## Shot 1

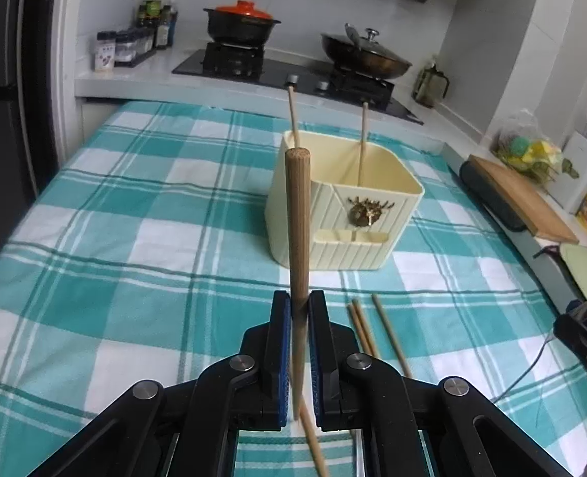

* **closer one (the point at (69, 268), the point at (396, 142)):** the point at (69, 268)
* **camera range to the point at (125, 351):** 24 centimeters
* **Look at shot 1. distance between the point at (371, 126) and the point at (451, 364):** 63 centimeters
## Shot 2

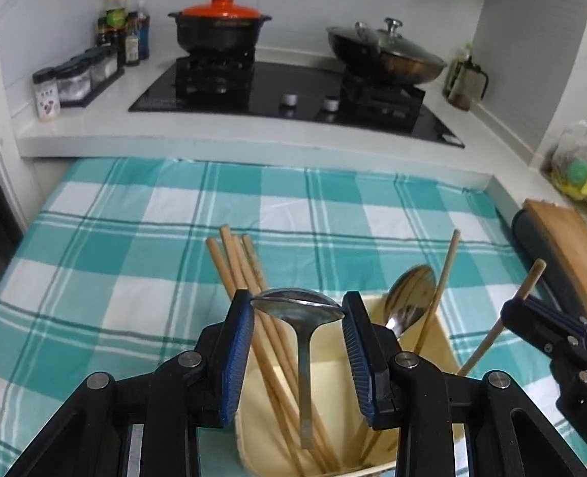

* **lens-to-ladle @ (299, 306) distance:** 12 centimeters
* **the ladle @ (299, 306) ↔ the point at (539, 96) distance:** 93 centimeters
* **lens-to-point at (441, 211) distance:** 54 centimeters
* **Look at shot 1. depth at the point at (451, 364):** 32 centimeters
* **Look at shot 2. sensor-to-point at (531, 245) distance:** 46 centimeters
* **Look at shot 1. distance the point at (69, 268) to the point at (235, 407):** 32 centimeters
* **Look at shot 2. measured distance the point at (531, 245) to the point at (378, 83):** 53 centimeters
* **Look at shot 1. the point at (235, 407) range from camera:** 6 centimeters
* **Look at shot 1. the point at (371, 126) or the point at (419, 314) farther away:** the point at (371, 126)
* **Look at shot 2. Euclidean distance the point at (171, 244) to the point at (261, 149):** 23 centimeters
